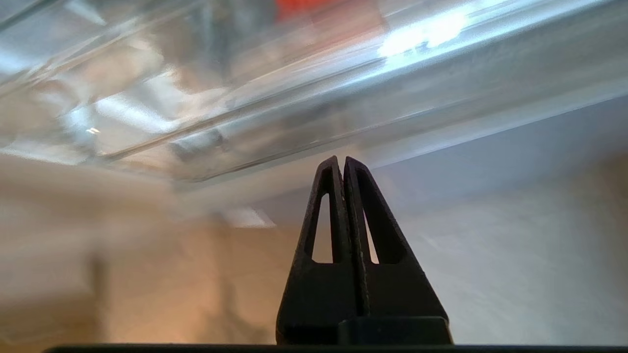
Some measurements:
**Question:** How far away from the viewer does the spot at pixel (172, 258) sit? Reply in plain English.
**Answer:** The z-distance from the camera to the spot at pixel (172, 258) is 1.251 meters.

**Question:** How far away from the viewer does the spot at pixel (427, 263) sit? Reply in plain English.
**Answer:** The z-distance from the camera to the spot at pixel (427, 263) is 0.953 meters.

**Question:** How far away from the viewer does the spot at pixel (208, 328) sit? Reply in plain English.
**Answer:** The z-distance from the camera to the spot at pixel (208, 328) is 1.151 meters.

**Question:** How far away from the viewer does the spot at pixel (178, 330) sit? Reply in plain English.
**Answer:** The z-distance from the camera to the spot at pixel (178, 330) is 1.184 meters.

